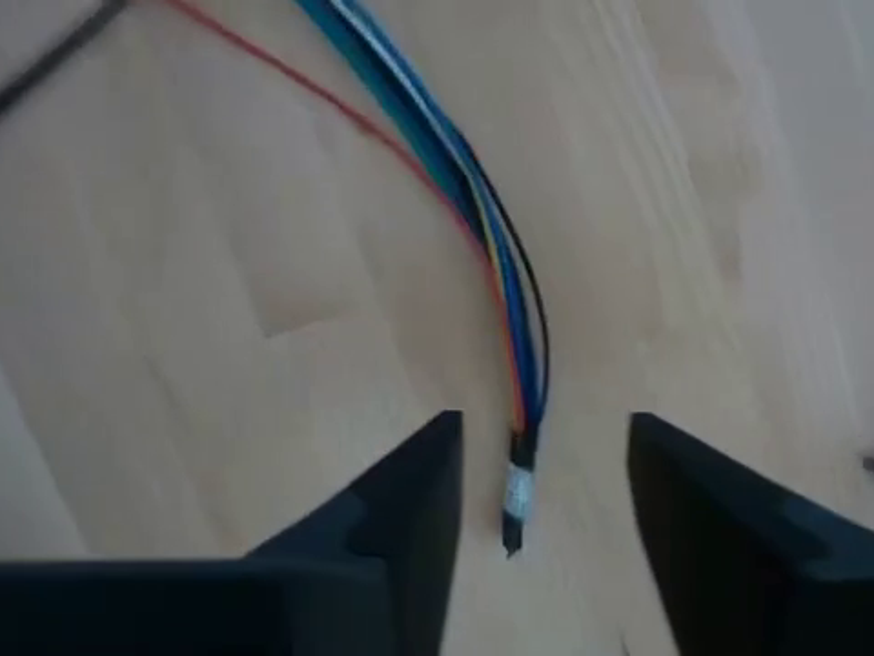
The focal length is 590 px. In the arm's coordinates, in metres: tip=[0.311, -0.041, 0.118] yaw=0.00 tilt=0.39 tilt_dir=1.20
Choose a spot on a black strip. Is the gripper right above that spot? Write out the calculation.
Black strip: pixel (4, 99)
Where the gripper would land: (470, 379)
Gap right in the picture ≈ -0.158 m
Gap up in the picture ≈ 0.096 m
Picture right, in the arm's axes = (cos(yaw), sin(yaw)) = (cos(0.00), sin(0.00)) = (1.000, 0.000)
Picture up, in the arm's axes = (-sin(yaw), cos(yaw)) = (0.000, 1.000)
Move = gap right × picture right + gap up × picture up = -0.158 × (1.000, 0.000) + 0.096 × (0.000, 1.000) = (-0.158, 0.096) m
New position = tip + move = (0.311, -0.041) + (-0.158, 0.096) = (0.153, 0.055) m
Distance to move = √((-0.158)² + 0.096²) = 0.185 m
Lined up (within 0.02 m)? 0.185 ≥ 0.02, so no
